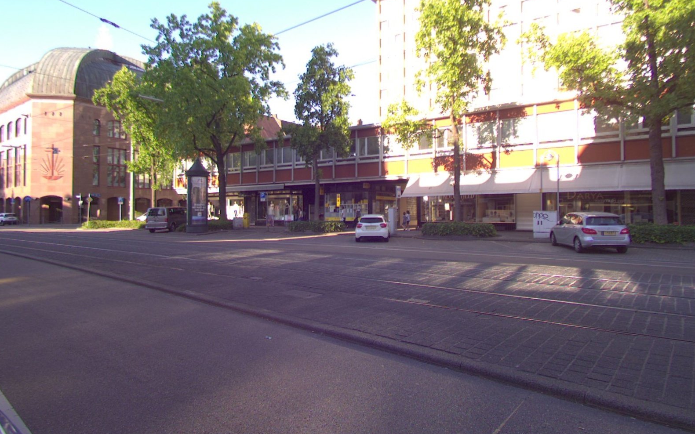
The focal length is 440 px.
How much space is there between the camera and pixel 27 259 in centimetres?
1350

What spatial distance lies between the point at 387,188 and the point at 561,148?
51.9 feet

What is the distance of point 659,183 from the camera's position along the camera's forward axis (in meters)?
19.6

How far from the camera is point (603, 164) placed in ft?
80.8

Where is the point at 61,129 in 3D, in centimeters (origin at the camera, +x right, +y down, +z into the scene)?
(-3699, -1104, 5592)

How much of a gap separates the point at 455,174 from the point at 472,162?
148cm

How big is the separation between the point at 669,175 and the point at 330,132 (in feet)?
65.7

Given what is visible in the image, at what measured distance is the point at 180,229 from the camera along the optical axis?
109 ft

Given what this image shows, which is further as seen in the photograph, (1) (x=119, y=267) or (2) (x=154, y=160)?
(2) (x=154, y=160)

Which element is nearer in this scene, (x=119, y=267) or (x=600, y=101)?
(x=119, y=267)

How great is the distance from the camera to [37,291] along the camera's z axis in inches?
314

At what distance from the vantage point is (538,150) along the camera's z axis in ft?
87.1

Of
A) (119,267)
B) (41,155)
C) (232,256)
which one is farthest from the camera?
(41,155)

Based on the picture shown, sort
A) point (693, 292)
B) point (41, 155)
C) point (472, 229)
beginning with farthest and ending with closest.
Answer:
point (41, 155) → point (472, 229) → point (693, 292)

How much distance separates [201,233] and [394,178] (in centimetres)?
1471

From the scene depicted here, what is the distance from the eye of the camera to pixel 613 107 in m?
22.3

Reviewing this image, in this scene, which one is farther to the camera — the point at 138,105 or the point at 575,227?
the point at 138,105

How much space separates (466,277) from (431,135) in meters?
18.9

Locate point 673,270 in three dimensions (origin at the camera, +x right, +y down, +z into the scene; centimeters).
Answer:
(814, 130, 1111)

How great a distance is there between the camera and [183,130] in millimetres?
31137

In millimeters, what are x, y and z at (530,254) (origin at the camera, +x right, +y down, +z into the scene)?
(6930, 1369, 16729)

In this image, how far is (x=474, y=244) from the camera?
21.3 metres

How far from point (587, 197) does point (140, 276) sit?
25898 mm
